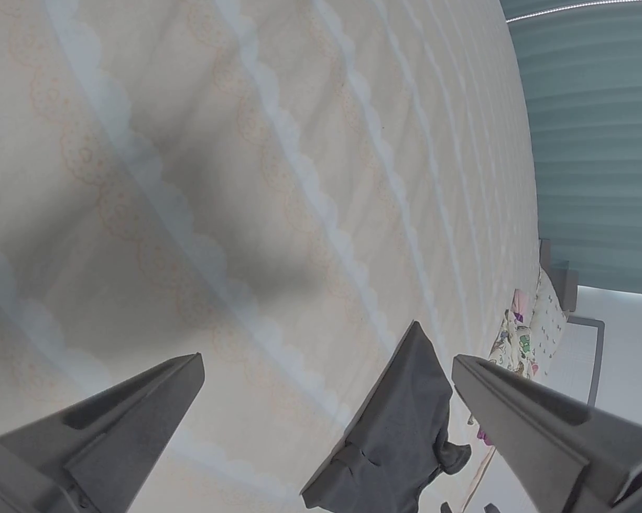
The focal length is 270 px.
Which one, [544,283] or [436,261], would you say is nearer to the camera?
[436,261]

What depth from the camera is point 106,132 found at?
0.279 ft

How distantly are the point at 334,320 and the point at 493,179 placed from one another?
428 mm

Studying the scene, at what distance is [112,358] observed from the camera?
0.324 feet

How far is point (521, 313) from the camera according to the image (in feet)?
2.278

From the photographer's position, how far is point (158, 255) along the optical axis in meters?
0.109

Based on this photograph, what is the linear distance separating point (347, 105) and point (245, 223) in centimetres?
10.9

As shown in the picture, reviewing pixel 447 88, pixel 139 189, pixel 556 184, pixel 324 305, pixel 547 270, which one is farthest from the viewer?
pixel 547 270

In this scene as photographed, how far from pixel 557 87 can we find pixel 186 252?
1638 millimetres

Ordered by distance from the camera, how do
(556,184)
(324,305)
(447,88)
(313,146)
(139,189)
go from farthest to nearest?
(556,184) → (447,88) → (324,305) → (313,146) → (139,189)

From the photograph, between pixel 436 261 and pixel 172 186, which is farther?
pixel 436 261

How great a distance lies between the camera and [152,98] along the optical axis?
0.309 feet

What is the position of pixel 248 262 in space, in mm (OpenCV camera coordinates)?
(-38, 3, 140)

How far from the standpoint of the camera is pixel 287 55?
0.437 ft

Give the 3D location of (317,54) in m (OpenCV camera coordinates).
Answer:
(-0.003, -0.128, 0.146)

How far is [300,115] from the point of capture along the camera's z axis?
14.7 centimetres

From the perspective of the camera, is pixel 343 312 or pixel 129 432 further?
pixel 343 312

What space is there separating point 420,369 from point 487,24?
0.727m

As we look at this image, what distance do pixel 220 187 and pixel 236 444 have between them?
5.92 inches

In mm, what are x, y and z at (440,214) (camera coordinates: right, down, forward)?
(132, -45, 283)

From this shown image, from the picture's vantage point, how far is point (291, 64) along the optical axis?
0.136m

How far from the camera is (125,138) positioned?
0.091m

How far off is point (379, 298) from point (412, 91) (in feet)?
0.638
